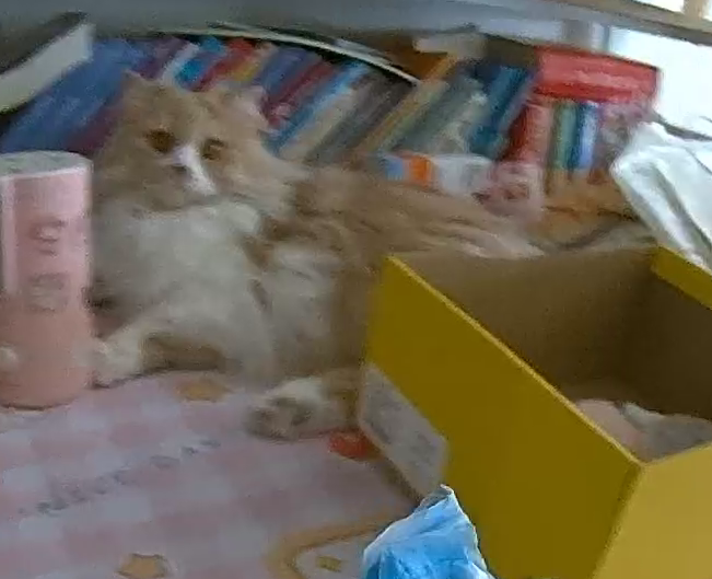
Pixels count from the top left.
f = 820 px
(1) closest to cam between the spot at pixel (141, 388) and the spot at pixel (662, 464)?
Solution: the spot at pixel (662, 464)
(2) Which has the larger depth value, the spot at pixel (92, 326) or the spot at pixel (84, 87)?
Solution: the spot at pixel (84, 87)
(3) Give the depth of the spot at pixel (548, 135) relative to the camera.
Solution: approximately 102.8 centimeters
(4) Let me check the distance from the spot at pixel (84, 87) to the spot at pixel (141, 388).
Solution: approximately 31.9 centimeters
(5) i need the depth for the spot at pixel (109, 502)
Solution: approximately 44.3 centimeters
